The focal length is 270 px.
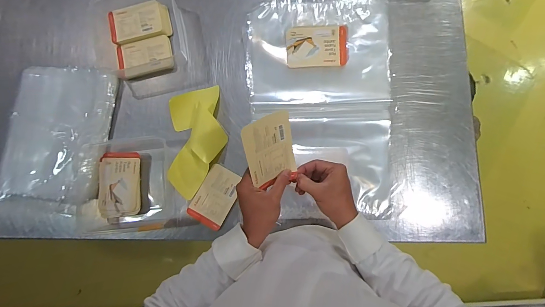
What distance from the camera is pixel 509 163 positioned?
1422 mm

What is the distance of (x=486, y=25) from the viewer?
1557mm

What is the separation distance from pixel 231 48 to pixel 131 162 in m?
0.355

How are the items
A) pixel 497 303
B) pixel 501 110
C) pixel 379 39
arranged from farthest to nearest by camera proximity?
pixel 501 110, pixel 497 303, pixel 379 39

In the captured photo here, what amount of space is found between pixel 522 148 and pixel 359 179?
1.376 metres

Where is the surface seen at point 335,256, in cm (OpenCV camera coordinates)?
(10.3, 16.7, 43.6)

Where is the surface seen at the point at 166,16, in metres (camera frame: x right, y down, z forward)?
(-0.262, -0.340, 0.664)

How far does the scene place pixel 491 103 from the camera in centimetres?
143.4

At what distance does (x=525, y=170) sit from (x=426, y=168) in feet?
4.106

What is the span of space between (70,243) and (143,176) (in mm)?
1265

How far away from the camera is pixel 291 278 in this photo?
0.346 meters

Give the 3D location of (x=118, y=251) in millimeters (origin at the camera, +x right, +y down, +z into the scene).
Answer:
(-891, 563, 1543)

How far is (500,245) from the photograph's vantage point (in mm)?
1372

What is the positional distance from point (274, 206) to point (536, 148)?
165.3 cm

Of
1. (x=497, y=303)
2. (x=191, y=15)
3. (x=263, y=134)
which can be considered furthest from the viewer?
(x=497, y=303)

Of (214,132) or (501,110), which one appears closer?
(214,132)

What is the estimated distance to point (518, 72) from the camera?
139.2 cm

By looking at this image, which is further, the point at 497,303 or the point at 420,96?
the point at 497,303

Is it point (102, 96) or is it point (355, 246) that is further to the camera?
point (102, 96)

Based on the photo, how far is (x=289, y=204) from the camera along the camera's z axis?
58.4cm

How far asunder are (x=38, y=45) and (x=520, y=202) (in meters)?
2.075

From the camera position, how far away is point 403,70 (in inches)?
24.35

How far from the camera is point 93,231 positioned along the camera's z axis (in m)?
0.593
